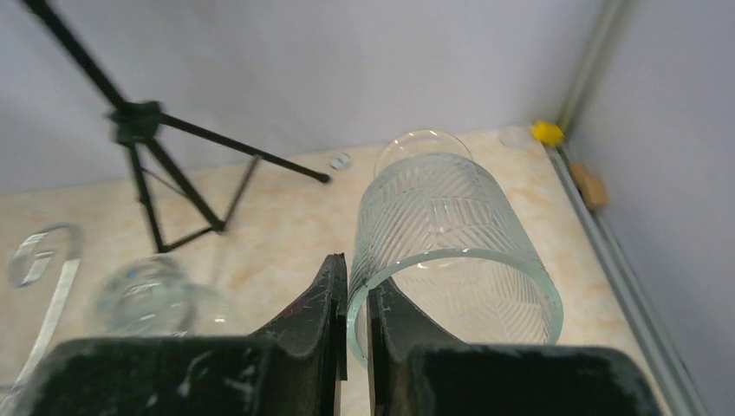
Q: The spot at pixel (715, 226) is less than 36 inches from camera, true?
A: Yes
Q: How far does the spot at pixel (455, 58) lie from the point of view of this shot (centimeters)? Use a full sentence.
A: The camera is separated from the spot at pixel (455, 58) by 59 centimeters.
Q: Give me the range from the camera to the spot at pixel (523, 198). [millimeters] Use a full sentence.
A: From where the picture was taken, the spot at pixel (523, 198) is about 620 millimeters away.
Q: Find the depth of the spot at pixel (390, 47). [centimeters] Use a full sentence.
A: Along the camera's viewing axis, the spot at pixel (390, 47) is 57 centimeters out.
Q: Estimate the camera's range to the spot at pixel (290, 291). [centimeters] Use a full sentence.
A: The camera is separated from the spot at pixel (290, 291) by 57 centimeters.
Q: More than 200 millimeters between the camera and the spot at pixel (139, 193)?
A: Yes
